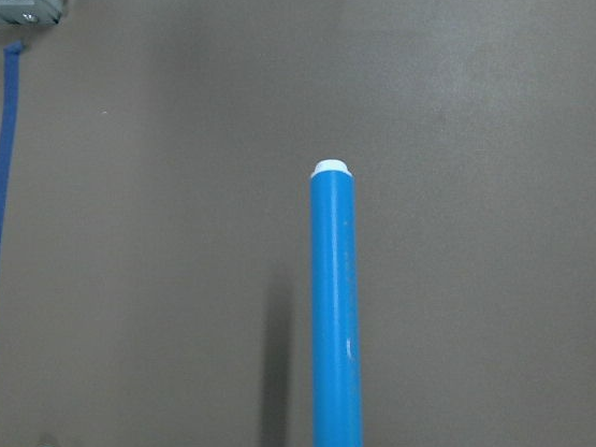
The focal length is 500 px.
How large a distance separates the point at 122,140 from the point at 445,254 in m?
0.210

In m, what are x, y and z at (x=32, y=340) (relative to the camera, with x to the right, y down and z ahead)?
(-0.166, 0.073, 0.307)

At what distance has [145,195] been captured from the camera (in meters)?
0.309

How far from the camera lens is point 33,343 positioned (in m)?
0.306

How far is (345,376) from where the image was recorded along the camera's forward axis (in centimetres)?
14.7

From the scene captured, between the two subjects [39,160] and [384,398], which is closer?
[384,398]

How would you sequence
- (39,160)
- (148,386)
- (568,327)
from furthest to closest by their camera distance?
(39,160) > (148,386) > (568,327)

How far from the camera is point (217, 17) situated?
12.45 inches

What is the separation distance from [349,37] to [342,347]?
21.9cm

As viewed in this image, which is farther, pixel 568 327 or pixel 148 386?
pixel 148 386

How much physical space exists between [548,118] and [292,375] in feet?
0.690

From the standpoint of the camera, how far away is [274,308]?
0.962 feet

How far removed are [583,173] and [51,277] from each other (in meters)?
0.325

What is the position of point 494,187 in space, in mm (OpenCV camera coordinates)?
(114, -21, 287)

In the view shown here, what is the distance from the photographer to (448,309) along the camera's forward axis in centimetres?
28.3

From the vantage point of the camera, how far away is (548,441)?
0.885 ft

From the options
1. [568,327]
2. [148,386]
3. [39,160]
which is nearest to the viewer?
[568,327]

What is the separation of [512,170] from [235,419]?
0.217 metres

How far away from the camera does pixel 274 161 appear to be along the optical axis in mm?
303

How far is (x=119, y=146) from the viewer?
12.36 inches

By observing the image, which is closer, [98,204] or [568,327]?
[568,327]

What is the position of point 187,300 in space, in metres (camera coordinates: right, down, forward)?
(-0.067, 0.047, 0.299)

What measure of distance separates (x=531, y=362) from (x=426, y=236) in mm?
90
